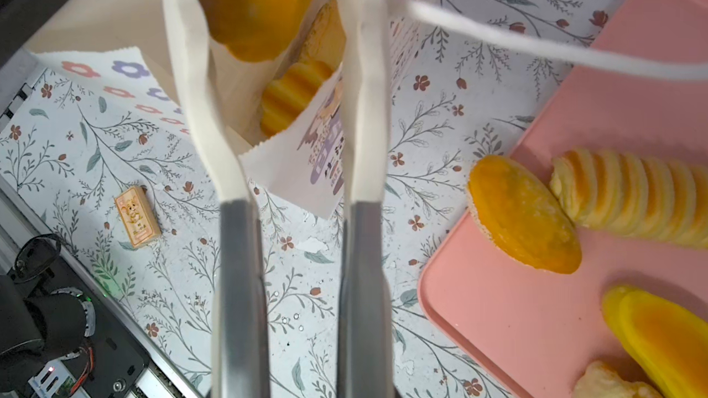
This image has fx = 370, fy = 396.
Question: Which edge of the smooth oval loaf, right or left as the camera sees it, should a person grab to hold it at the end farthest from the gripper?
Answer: right

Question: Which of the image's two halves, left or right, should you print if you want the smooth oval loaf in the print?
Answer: right

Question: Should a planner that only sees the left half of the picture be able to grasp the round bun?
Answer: no

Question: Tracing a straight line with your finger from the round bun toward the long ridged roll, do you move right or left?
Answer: right

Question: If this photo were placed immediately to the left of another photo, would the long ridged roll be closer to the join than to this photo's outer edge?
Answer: yes

